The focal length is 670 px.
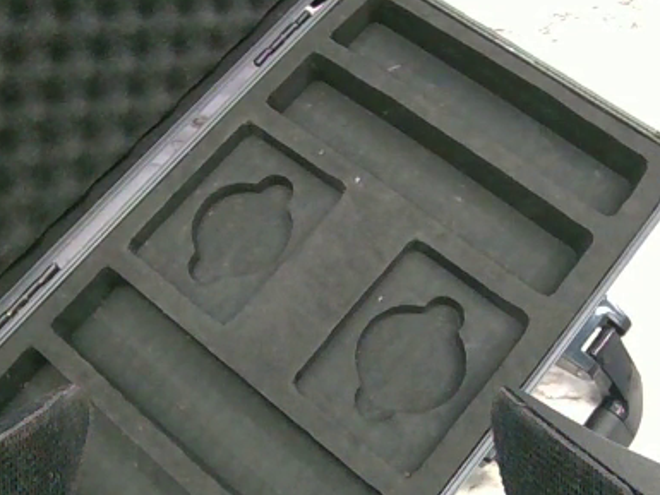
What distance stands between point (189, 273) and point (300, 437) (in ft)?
0.321

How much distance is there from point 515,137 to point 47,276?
24.6 cm

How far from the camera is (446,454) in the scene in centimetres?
27.9

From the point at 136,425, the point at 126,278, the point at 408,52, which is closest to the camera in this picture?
the point at 136,425

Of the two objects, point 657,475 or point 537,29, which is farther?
point 537,29

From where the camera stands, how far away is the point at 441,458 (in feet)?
0.915

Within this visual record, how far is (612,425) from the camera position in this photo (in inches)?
12.26

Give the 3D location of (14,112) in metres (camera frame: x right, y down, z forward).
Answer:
(-0.148, -0.063, 0.318)

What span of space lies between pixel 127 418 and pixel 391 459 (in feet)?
0.385

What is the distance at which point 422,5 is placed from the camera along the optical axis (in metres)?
0.376

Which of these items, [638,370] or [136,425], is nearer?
[136,425]

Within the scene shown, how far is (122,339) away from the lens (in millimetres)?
320

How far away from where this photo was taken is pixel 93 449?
303 mm

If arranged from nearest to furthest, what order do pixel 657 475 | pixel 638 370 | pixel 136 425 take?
1. pixel 657 475
2. pixel 136 425
3. pixel 638 370

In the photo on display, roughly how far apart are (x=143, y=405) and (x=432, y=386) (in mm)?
135

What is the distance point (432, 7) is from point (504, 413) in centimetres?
28.7

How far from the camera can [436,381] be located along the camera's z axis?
307 mm

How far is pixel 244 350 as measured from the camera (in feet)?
0.984

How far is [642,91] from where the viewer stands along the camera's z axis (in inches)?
16.11

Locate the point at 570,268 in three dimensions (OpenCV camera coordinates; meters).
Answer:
(0.115, 0.010, 0.325)

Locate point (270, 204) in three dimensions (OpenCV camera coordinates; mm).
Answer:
(-31, -21, 348)

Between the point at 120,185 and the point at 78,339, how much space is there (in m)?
0.079

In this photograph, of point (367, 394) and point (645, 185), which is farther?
point (645, 185)
